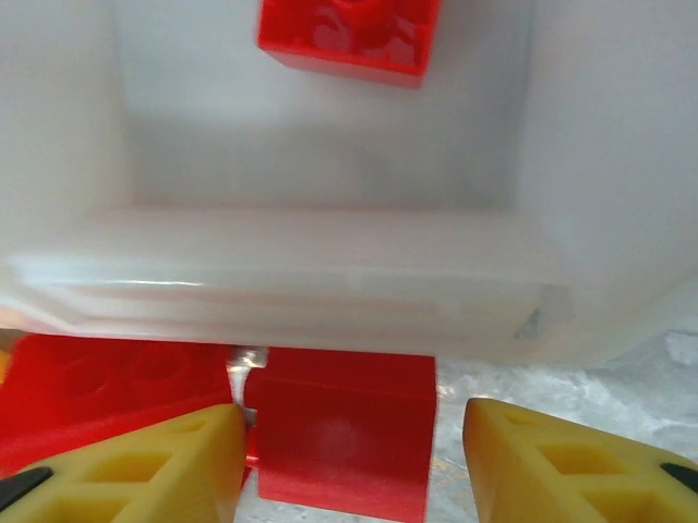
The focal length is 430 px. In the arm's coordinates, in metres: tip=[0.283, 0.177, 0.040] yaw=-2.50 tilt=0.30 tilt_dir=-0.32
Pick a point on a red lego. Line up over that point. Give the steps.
Red lego: at (345, 418)
Where the gripper would land: (355, 423)
Error right in the picture ≈ -0.001 m
Error up in the picture ≈ 0.003 m
Picture right, in the arm's axes = (cos(yaw), sin(yaw)) = (cos(-2.50), sin(-2.50)) = (-0.801, -0.598)
Picture up, in the arm's axes = (-sin(yaw), cos(yaw)) = (0.598, -0.801)
Move = error right * picture right + error up * picture up = -0.001 * (-0.801, -0.598) + 0.003 * (0.598, -0.801) = (0.003, -0.002) m
Goal = tip + move = (0.283, 0.177) + (0.003, -0.002) = (0.286, 0.175) m
Distance to move = sqrt(0.003^2 + (-0.002)^2) = 0.004 m
Already lined up (within 0.02 m)? 0.004 < 0.02, so yes
